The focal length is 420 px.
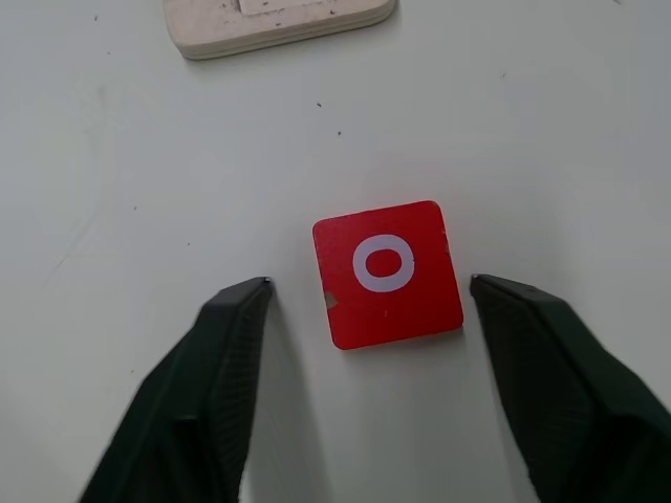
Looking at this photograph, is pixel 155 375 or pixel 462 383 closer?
pixel 155 375

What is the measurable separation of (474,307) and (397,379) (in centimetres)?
3.0

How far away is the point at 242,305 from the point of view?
0.080 meters

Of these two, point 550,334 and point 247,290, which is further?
point 247,290

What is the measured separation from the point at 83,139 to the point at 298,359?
9.9cm

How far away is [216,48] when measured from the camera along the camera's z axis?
0.128 meters

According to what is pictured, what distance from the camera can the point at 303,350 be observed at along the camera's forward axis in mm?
118

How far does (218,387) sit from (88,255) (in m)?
0.091

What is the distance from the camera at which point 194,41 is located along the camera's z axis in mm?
127

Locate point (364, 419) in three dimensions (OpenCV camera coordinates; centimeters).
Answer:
(1.0, 4.7, 11.6)

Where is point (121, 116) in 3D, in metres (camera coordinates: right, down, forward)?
(-0.068, -0.044, 0.134)

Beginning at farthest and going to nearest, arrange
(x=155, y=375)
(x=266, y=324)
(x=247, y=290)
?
(x=266, y=324), (x=247, y=290), (x=155, y=375)

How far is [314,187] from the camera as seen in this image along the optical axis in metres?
0.129

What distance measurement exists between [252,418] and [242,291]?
2.7cm

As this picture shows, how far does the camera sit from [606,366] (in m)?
0.063

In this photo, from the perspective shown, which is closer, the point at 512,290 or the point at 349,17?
the point at 512,290

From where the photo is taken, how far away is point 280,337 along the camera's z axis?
0.391ft

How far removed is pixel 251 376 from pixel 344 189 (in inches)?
2.61

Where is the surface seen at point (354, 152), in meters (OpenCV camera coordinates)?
(0.008, -0.031, 0.130)

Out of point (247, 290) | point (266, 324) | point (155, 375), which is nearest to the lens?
point (155, 375)

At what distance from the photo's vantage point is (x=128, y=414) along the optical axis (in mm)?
64

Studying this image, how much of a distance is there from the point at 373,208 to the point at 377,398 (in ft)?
0.184

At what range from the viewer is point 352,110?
130 millimetres
